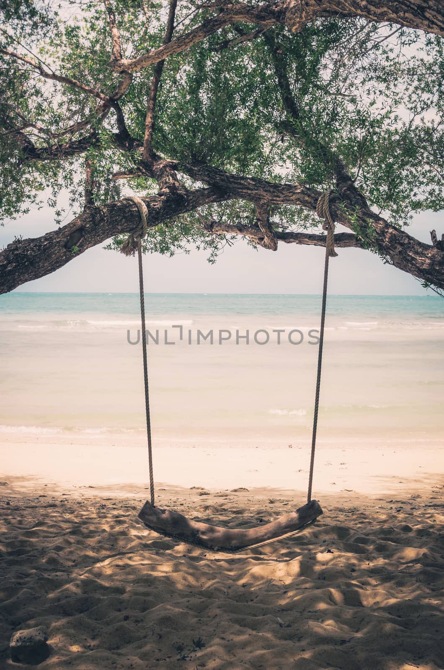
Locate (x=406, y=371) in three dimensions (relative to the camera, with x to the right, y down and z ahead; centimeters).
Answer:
(595, 117, 1605)

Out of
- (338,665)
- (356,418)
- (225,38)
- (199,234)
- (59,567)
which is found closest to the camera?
(338,665)

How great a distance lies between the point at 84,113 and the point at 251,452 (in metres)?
5.29

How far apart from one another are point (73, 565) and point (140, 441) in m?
5.11

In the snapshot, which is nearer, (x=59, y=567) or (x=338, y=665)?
(x=338, y=665)

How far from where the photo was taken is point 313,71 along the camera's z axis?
508cm

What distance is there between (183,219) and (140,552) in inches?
157

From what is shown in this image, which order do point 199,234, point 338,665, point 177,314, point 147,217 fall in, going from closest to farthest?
point 338,665 → point 147,217 → point 199,234 → point 177,314

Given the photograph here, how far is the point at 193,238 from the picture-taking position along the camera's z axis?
676cm

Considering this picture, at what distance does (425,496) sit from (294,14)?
498 centimetres

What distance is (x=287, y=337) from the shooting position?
1081 inches

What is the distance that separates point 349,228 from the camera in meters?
4.40

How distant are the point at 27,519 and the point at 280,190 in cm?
388

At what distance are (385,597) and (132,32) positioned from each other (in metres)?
5.56

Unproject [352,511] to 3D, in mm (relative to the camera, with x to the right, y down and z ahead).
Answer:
(1327, 1790, 5043)

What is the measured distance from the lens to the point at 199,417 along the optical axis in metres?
10.3

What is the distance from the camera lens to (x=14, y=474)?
652cm

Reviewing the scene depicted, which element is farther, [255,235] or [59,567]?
[255,235]

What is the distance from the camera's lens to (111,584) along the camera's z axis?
3262 millimetres

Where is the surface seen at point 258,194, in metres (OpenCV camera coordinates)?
(0.35, -1.34, 4.75)

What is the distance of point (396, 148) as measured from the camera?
5254 millimetres

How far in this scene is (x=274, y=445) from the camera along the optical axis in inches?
332

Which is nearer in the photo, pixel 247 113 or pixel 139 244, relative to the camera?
pixel 139 244
